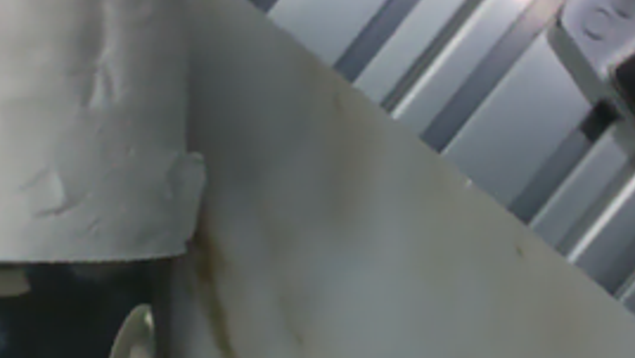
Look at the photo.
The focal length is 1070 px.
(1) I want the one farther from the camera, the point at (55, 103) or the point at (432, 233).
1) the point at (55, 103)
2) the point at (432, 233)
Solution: 2
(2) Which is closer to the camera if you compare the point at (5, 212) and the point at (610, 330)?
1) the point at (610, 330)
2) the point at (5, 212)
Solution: 2
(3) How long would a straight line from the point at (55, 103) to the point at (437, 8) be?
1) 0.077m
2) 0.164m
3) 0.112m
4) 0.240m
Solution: 2
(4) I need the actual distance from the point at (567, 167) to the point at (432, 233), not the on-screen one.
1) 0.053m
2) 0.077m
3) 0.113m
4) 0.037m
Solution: 1
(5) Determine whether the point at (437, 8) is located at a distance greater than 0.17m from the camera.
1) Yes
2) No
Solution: 1
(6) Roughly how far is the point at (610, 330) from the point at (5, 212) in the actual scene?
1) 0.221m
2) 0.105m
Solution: 1
